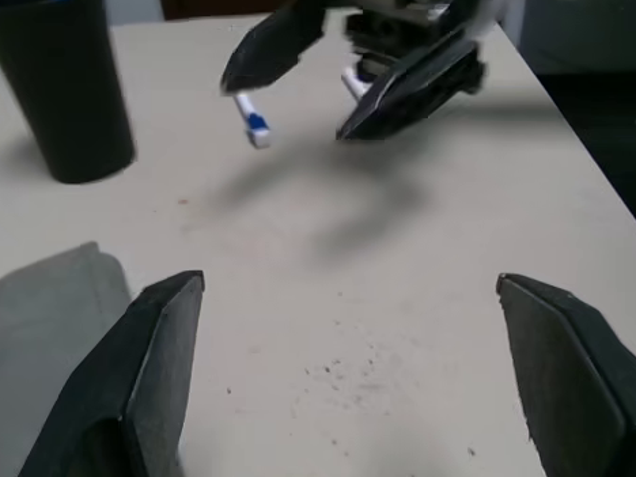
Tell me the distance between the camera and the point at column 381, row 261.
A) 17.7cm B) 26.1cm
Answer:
B)
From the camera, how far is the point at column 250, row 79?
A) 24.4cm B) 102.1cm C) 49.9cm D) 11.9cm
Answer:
A)
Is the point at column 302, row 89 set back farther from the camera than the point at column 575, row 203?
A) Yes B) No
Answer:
A)
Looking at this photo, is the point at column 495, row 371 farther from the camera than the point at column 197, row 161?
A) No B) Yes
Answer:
A)
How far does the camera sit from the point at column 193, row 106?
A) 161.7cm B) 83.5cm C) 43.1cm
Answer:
C)
